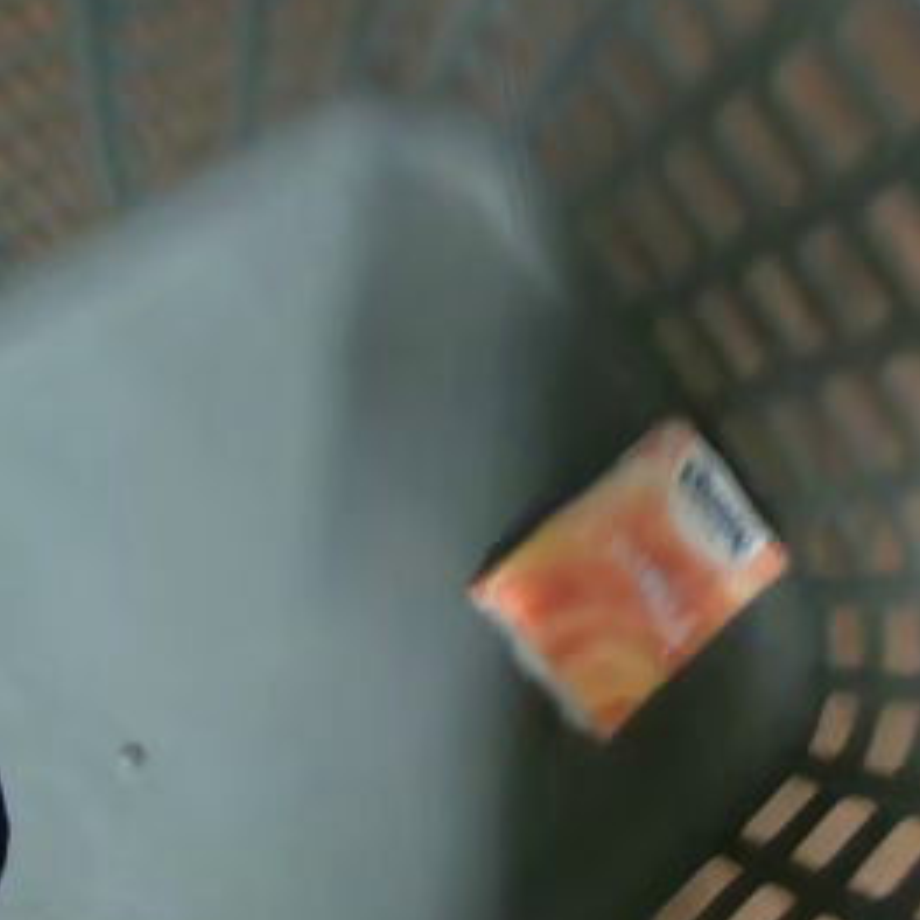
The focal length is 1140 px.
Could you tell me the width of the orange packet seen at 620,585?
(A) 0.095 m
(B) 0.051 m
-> (B) 0.051 m
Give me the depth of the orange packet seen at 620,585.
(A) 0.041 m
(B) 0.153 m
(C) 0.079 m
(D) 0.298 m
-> (D) 0.298 m
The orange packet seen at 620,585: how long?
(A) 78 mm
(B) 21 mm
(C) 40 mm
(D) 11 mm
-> (A) 78 mm
